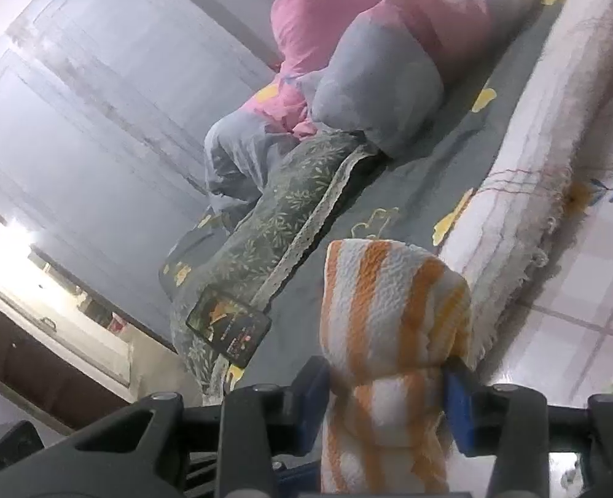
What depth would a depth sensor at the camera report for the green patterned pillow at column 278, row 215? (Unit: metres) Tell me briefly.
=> It's about 0.691 metres away.
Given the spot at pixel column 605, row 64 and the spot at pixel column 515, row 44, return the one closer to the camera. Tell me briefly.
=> The spot at pixel column 605, row 64 is nearer the lens.
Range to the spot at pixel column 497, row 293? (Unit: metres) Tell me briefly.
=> Somewhere near 0.323 metres.
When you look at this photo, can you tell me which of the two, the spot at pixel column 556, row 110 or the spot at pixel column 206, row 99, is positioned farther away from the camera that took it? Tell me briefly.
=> The spot at pixel column 206, row 99 is more distant.
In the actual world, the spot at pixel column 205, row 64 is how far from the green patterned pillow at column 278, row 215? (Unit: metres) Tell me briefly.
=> I'd say 2.384 metres.
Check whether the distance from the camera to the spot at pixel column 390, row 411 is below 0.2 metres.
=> yes
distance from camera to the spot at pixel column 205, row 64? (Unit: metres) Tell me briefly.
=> It's roughly 2.704 metres from the lens.
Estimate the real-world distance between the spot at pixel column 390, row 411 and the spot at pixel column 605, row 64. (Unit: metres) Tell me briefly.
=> Roughly 0.439 metres in a straight line.
